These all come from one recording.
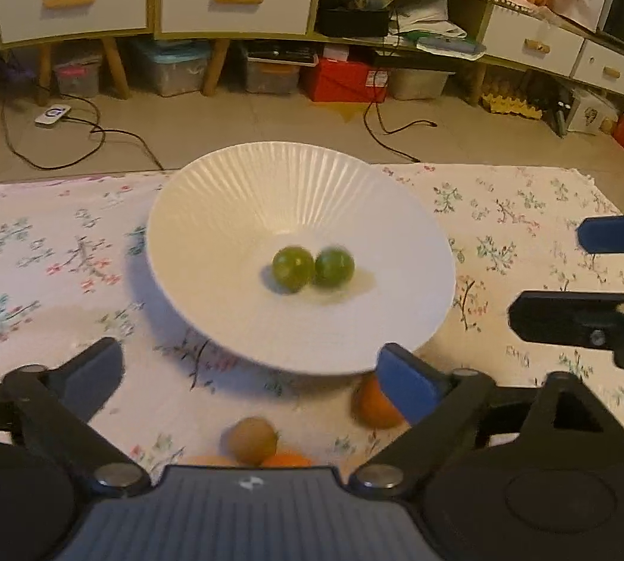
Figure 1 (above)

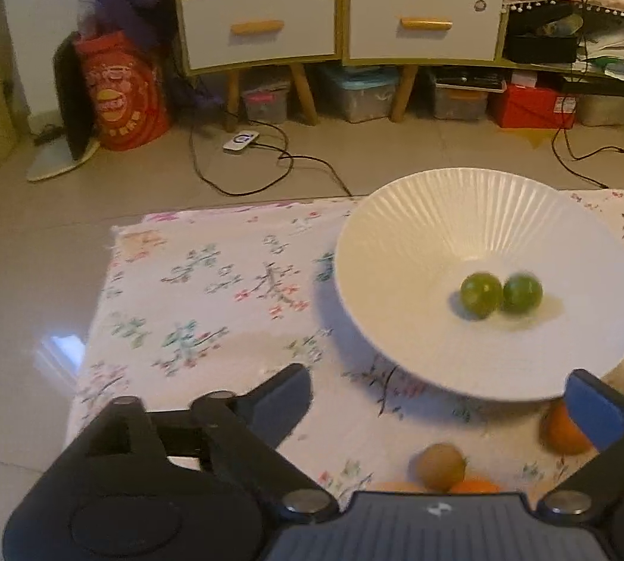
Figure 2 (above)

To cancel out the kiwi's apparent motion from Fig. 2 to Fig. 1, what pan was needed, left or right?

left

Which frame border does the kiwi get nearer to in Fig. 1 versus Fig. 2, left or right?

left

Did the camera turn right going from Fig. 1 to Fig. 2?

no

